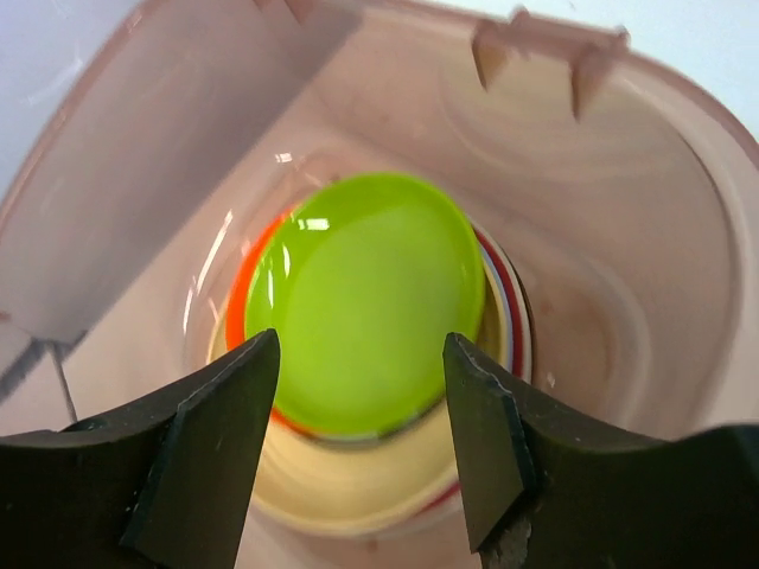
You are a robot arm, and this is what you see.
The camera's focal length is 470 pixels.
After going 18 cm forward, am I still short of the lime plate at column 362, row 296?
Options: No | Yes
No
